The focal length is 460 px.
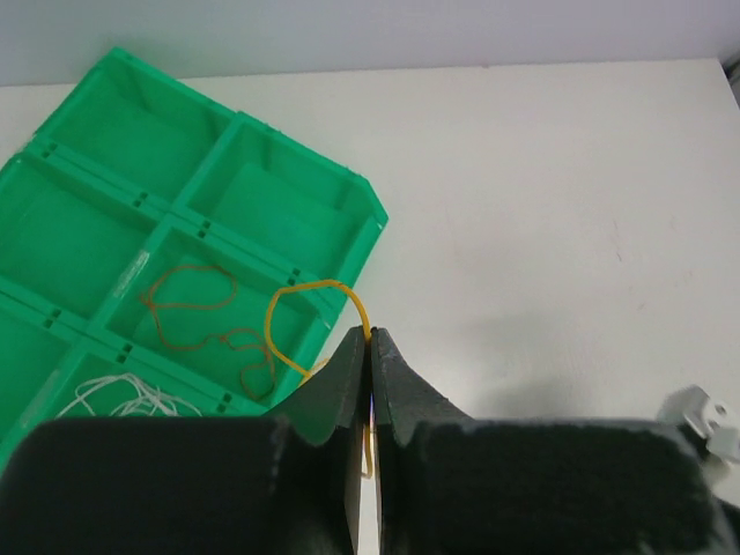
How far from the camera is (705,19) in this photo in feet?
1.951

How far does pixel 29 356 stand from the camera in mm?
413

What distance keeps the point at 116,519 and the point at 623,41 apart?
75.5cm

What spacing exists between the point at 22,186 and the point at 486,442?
0.529 m

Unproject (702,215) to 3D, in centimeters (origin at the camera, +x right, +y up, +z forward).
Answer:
(44.9, 9.4, 61.0)

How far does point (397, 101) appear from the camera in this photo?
559 mm

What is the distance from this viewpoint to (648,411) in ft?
1.712

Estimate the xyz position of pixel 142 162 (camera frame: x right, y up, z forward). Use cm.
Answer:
(-24.3, 12.9, 47.7)

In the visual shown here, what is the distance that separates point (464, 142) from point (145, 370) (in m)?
0.435

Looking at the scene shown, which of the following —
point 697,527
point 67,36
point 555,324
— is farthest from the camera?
point 555,324

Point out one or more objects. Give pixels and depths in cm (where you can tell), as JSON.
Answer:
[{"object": "orange cable", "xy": [176, 279]}, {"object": "tray", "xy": [361, 197], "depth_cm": 45.7}, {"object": "yellow cable", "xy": [325, 283]}]

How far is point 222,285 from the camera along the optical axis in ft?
1.510

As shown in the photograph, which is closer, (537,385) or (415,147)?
(537,385)

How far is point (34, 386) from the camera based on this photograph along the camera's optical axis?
408 mm

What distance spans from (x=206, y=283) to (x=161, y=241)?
0.083 meters

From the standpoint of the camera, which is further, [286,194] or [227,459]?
[286,194]

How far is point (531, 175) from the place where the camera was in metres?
0.571

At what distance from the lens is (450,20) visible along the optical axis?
50.5cm
